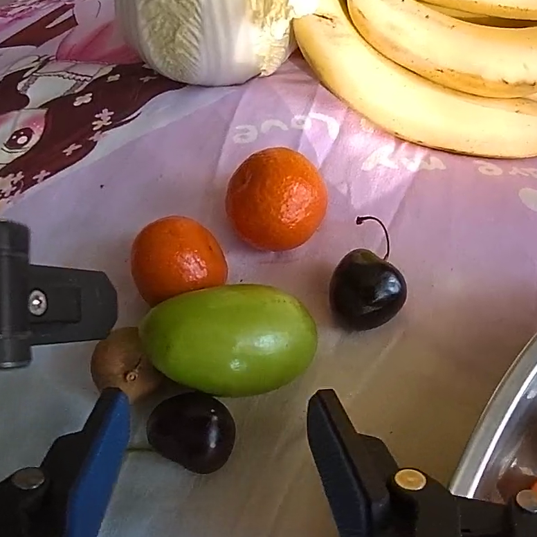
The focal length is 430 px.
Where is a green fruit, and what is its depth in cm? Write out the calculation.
Pixel: (231, 339)
Opposite edges: (147, 355), (315, 327)
Apparent size = sqrt((315 - 147)^2 + (355 - 327)^2) = 170 px
True size: about 5.2 cm
Depth = focal length * true size / apparent size = 430 * 5.2 / 170 = 13.2 cm
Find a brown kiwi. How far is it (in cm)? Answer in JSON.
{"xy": [120, 364], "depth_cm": 13.3}
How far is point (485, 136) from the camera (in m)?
0.177
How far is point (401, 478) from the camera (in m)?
0.073
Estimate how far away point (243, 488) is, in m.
0.123
